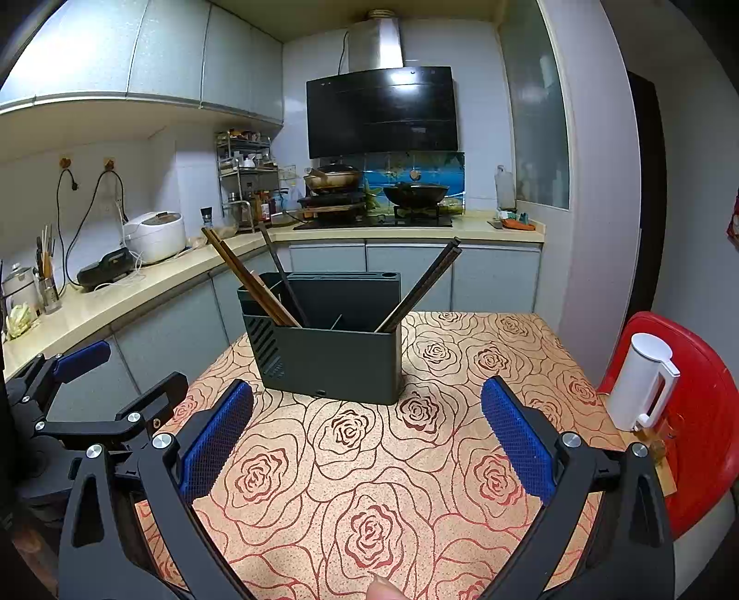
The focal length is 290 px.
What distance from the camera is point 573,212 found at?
2.287 feet

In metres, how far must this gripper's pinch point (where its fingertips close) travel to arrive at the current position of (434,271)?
0.166

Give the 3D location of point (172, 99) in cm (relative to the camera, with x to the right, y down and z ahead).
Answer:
(-78.6, -82.7, 71.9)

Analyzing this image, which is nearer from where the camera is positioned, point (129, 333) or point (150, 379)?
point (129, 333)

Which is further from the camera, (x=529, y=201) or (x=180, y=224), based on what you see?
(x=529, y=201)

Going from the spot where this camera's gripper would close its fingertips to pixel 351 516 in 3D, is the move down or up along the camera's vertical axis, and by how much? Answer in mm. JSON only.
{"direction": "down", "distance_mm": 170}

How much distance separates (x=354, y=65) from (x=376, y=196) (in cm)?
87.2

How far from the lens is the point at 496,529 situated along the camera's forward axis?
7.17 inches

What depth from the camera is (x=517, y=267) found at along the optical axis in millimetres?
1065

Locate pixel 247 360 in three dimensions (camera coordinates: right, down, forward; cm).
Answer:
(-22.2, 10.7, 48.8)

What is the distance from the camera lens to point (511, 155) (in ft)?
4.370

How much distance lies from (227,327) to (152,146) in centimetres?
107.2

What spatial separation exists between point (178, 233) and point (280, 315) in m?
1.026

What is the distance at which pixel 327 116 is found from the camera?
1381mm

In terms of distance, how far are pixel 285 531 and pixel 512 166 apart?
5.875ft

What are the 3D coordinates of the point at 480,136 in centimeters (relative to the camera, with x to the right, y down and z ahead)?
(65.0, -95.3, 133.9)

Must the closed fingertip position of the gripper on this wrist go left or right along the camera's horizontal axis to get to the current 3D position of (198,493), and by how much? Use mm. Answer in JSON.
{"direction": "left", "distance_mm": 52}

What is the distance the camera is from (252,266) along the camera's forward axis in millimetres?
1139

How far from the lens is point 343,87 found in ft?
4.227

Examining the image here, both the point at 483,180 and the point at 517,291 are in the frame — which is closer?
the point at 517,291

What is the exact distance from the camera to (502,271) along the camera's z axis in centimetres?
108.8

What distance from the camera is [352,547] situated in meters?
0.185

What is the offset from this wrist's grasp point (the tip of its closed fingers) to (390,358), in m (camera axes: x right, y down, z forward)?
(0.028, 0.031, 0.209)

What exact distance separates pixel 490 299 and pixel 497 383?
1151mm

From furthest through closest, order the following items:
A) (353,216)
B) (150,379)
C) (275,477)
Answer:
(353,216) > (150,379) > (275,477)

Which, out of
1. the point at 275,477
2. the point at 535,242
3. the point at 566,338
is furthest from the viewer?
the point at 535,242

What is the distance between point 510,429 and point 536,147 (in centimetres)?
134.4
